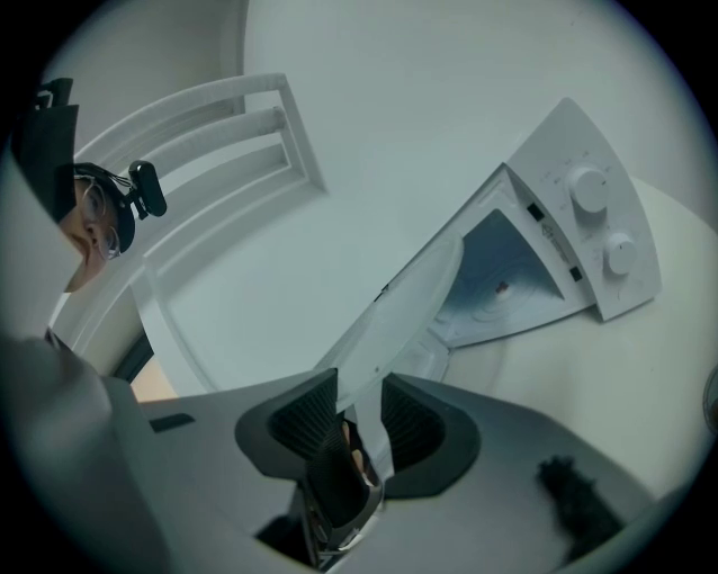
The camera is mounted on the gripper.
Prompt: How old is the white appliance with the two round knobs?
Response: Can't tell from the photo.

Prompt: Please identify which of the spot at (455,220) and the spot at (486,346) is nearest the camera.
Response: spot at (455,220)

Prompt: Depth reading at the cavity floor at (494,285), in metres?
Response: 0.361

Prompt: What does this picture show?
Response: A fisheye view past a gripper's dark ridged jaws shows a white disc like a plate in front of an open white microwave on a pale table, with a white chair and a person wearing glasses and head-mounted gear on the left.

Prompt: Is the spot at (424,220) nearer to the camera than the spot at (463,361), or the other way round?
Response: spot at (463,361)

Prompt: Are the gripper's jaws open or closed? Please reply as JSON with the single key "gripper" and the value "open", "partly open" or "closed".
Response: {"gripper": "partly open"}

